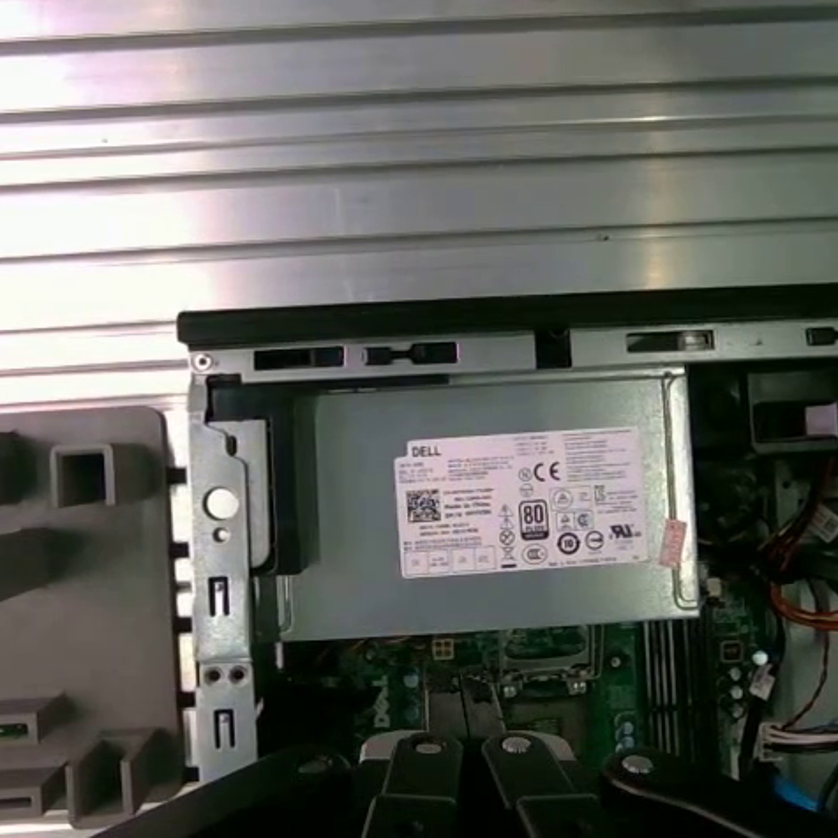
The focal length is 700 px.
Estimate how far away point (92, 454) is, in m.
0.337
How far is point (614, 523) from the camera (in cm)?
21.7
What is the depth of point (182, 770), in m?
0.362
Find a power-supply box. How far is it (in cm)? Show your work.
Pixel: (489, 503)
Edge pixels: (315, 513), (691, 493)
Span in the image = sqrt((691 - 315)^2 + (513 - 493)^2) = 377 px
True span ≈ 11.7 cm
Depth = focal length * true span / span in the image = 700 * 11.7 / 377 = 21.7 cm
